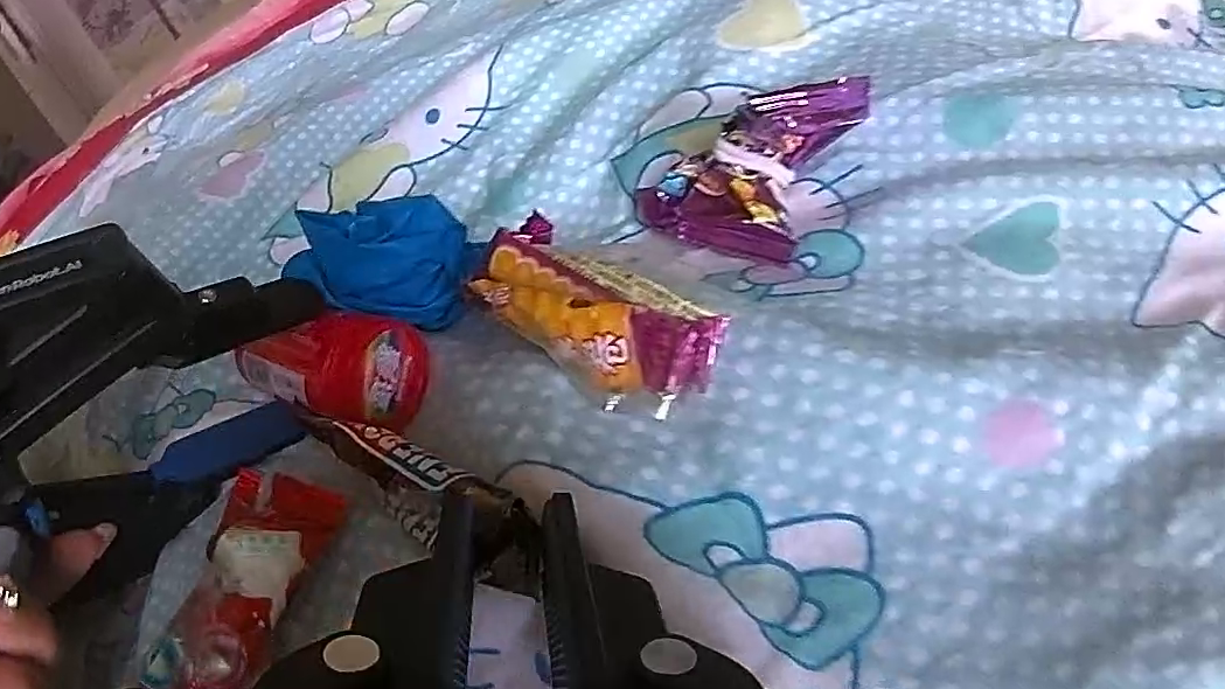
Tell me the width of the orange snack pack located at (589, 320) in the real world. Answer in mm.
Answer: 26 mm
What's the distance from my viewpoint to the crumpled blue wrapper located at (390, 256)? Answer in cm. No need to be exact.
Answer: 19 cm
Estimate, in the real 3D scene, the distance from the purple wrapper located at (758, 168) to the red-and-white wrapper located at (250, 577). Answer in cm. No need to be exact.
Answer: 18 cm
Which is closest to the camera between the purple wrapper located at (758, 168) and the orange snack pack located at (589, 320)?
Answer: the orange snack pack
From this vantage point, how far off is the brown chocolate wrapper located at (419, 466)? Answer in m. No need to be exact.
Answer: 0.15 m
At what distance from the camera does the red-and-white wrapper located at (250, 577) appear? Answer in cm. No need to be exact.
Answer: 15 cm
